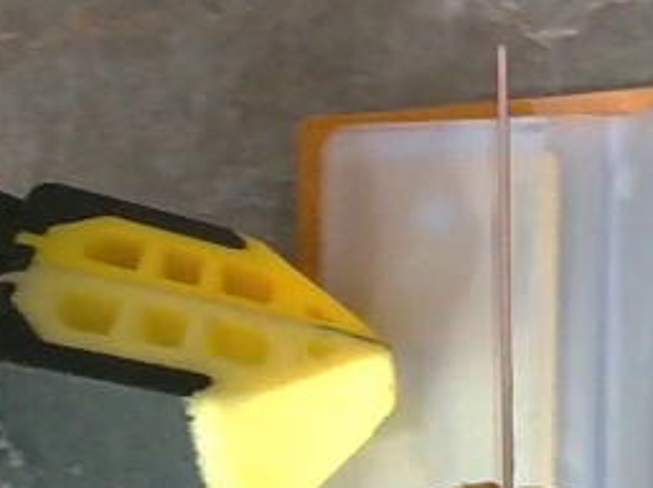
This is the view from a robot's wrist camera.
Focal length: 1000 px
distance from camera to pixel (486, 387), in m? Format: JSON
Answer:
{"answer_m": 0.181}
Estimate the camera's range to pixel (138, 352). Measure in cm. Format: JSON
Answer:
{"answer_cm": 16.3}
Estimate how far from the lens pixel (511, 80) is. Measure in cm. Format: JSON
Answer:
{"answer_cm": 18.8}
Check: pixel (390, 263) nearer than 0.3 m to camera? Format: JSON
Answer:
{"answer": true}
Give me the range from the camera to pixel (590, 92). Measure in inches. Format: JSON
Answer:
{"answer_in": 6.9}
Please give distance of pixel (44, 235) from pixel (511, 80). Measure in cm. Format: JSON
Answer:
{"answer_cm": 8.8}
